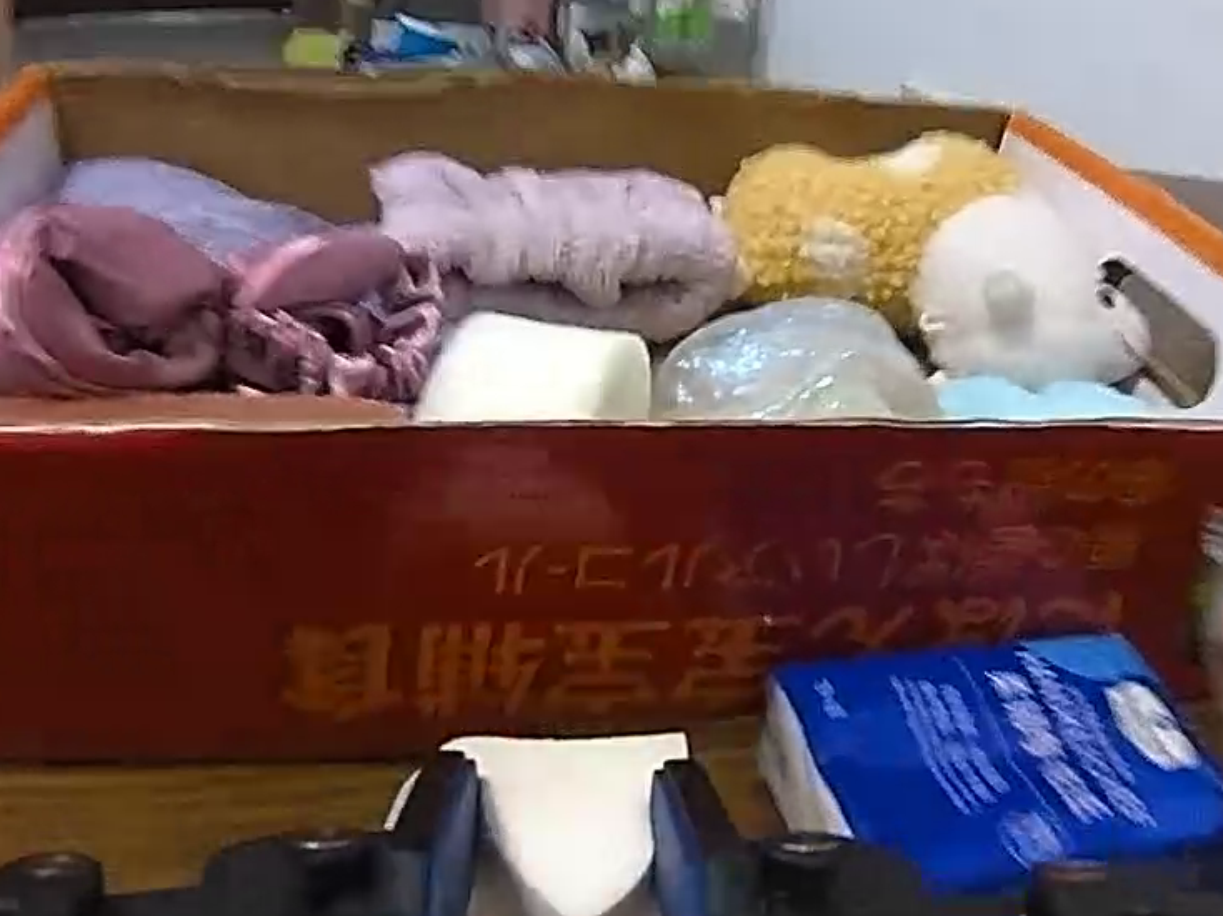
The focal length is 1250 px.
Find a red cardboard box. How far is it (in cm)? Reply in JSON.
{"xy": [410, 570], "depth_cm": 18.6}
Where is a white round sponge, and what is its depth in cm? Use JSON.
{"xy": [535, 370], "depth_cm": 21.1}
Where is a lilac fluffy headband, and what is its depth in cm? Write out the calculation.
Location: (560, 229)
Endpoints: (371, 180), (735, 274)
Apparent size = √((735 − 371)² + (274 − 180)²) = 376 px
True size ≈ 10.7 cm
Depth = focal length × true size / apparent size = 1250 × 10.7 / 376 = 35.6 cm
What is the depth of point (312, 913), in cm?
9.5
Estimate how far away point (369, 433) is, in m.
0.17
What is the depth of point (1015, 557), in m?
0.20
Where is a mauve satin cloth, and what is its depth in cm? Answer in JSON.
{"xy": [177, 312], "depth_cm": 25.7}
